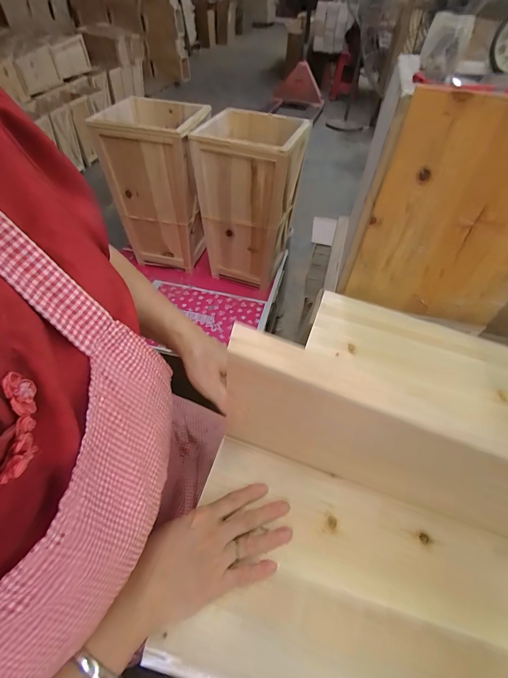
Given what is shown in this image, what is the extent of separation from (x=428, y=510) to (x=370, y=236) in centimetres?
43.8

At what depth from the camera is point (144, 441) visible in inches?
10.39

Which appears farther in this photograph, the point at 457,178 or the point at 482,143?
the point at 457,178

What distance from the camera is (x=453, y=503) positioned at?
36.9cm

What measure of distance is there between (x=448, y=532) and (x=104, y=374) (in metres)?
0.427

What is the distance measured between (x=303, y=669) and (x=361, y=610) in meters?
0.080

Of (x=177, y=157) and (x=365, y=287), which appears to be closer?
(x=365, y=287)

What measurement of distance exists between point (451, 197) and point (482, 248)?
0.355 feet

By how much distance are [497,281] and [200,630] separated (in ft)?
2.163

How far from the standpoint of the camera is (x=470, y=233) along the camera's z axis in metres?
0.525

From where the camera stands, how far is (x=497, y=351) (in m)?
0.576

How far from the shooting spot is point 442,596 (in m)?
0.347

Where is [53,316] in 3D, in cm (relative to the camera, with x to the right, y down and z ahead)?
(-13.2, -1.5, 21.1)

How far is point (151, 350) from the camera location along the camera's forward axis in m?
0.284

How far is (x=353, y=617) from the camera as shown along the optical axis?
0.333 m

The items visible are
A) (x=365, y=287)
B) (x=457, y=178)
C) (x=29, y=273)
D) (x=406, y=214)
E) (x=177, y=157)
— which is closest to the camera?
(x=29, y=273)

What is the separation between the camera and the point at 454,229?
52.9cm

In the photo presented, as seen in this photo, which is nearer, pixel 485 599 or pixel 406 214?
pixel 485 599

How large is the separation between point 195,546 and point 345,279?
547 millimetres

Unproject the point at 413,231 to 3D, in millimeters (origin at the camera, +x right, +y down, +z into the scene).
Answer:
(273, -185, 549)

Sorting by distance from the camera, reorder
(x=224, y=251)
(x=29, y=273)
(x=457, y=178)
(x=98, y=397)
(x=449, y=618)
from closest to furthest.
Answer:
1. (x=29, y=273)
2. (x=98, y=397)
3. (x=449, y=618)
4. (x=457, y=178)
5. (x=224, y=251)

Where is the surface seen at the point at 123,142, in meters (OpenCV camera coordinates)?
(-0.333, -0.503, 0.817)

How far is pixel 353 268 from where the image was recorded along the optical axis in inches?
25.56
